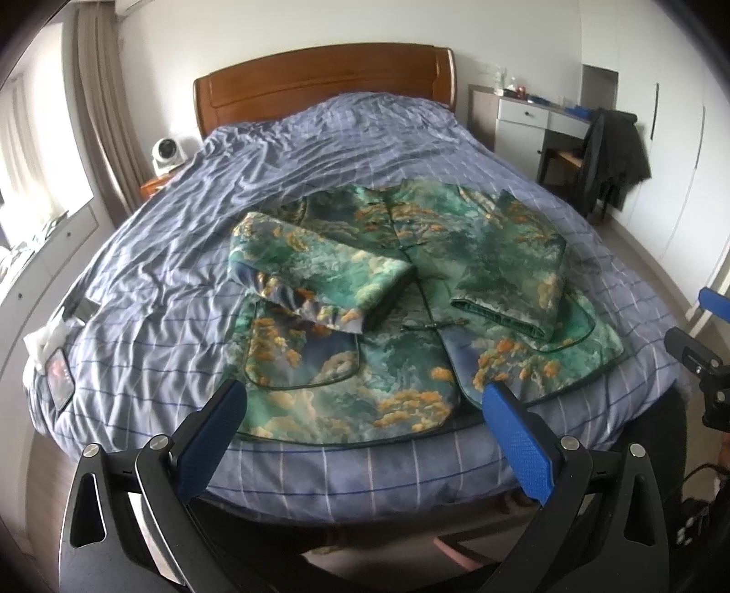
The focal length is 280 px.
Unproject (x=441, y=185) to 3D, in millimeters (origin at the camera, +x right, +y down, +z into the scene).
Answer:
(196, -293, 646)

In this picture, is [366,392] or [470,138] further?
[470,138]

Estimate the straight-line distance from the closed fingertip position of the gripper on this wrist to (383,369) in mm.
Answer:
182

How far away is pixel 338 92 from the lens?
1.47 meters

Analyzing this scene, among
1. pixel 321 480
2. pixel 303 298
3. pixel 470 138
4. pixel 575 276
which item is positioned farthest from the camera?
pixel 470 138

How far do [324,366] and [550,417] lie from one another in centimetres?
28.9

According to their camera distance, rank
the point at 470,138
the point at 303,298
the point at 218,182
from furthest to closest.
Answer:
the point at 470,138
the point at 218,182
the point at 303,298

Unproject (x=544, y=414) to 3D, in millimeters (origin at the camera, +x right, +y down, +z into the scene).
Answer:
(226, 138, 278)

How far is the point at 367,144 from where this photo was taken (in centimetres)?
110.1

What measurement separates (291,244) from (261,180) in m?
0.54

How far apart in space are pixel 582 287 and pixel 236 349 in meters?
0.58

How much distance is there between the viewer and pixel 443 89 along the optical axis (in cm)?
148.5

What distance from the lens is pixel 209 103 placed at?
1.39m

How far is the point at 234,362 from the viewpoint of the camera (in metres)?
0.32

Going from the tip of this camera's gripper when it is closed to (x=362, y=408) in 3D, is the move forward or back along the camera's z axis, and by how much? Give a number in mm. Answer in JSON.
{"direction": "forward", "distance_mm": 152}

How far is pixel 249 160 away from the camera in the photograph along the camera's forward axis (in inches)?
42.04

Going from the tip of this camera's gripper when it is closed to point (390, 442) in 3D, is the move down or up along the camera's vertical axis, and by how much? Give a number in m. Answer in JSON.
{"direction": "down", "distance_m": 0.111}

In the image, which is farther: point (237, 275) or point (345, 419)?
point (237, 275)

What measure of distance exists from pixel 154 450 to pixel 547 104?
2.63 meters

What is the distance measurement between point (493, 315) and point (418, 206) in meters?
0.36

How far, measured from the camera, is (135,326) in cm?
39.6

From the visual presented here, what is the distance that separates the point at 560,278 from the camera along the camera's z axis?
357 mm

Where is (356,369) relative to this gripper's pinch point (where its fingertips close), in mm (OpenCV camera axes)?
(-8, 39, 180)

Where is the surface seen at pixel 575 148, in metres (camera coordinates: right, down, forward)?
(1.734, -1.265, 1.547)

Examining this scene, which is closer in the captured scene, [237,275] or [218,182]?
[237,275]

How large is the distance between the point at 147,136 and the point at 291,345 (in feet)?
8.46

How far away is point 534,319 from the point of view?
306 mm
